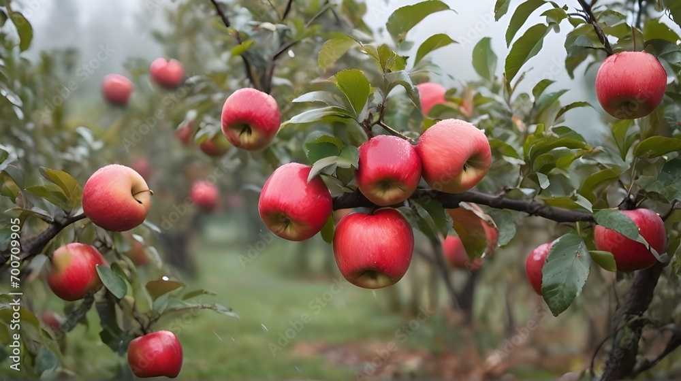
i need the depth for the green leaf at (564, 272)
(Unit: inches) Leave out the unit.
28.9
What depth does the camera see the ripe apple at (373, 247) at in inches? Leave out the unit.
28.8
What distance is the tree branch at (479, 200) from the camera at in inches? Leave out the unit.
30.9
Estimate the distance from the camera to the red apple at (453, 156). (Unit: inches) Leave out the unit.
28.6
